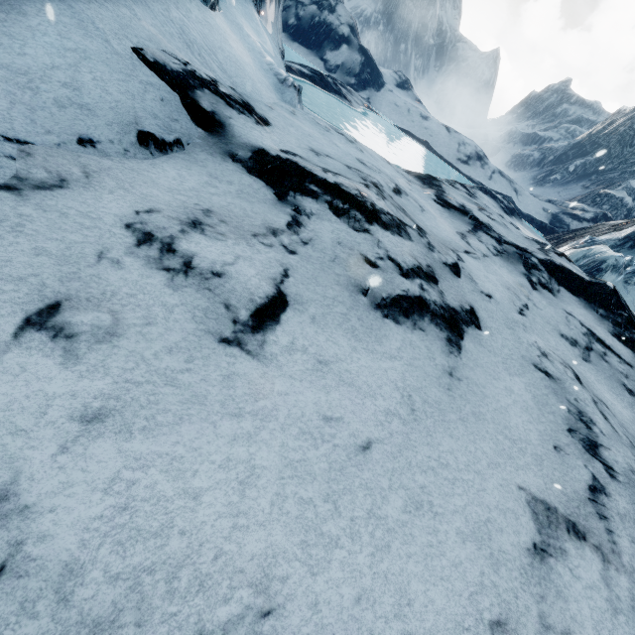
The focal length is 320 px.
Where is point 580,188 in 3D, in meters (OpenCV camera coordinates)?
(41.20, -20.25, 49.66)

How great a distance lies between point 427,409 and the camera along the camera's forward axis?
3365mm

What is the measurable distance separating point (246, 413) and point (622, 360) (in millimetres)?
10606

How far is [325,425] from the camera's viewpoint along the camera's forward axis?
2547 millimetres

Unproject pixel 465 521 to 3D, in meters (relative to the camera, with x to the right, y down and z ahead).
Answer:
(1.22, 1.68, 2.62)

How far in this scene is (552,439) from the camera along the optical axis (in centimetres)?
425

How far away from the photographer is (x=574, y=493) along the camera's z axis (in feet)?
11.8

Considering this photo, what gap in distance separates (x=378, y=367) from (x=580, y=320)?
8679 mm

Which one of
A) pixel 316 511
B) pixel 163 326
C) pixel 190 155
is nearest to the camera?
pixel 316 511

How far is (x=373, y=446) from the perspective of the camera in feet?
8.70

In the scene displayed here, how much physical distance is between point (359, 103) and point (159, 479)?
33.5 metres

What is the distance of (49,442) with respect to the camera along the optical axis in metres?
1.63

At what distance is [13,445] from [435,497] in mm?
2830

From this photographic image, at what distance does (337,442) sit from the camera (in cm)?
250

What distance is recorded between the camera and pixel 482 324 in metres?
5.67

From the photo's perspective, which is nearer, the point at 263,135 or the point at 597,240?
the point at 263,135

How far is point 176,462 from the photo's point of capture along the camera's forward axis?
6.07ft

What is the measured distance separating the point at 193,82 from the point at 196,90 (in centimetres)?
19

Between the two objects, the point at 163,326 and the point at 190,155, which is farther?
the point at 190,155

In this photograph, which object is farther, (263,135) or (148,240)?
(263,135)

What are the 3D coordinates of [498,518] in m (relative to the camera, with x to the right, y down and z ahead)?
(1.60, 1.78, 2.81)

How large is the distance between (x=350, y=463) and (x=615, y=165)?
70.5 metres

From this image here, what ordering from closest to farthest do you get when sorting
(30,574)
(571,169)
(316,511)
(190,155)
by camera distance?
(30,574) → (316,511) → (190,155) → (571,169)
